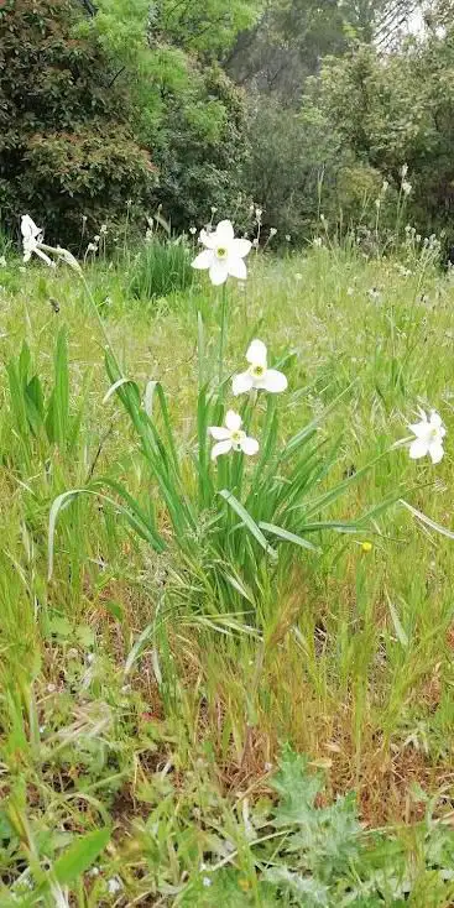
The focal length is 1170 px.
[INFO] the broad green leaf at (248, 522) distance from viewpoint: 102.6 cm
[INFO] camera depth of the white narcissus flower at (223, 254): 110.1 cm
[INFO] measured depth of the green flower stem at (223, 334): 113.2 cm
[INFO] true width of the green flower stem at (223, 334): 0.5 cm
